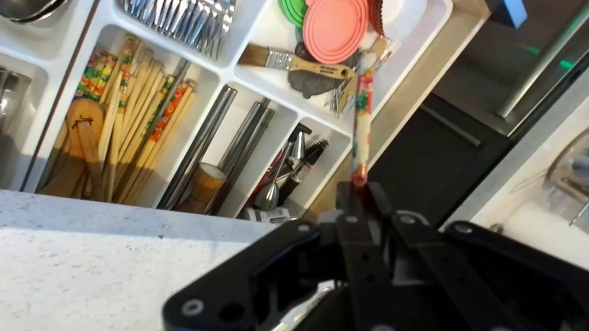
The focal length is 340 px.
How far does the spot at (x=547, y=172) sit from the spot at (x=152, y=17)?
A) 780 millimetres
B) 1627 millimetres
A
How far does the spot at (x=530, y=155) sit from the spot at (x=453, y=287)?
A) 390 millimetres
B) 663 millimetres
B
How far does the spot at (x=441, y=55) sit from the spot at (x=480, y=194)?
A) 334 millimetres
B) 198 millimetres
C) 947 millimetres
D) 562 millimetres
A
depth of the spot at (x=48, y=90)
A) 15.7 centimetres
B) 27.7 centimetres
B
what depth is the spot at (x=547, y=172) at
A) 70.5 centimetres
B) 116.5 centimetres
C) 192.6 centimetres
A
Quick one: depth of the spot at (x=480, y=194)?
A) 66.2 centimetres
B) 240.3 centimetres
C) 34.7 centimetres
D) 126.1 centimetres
A
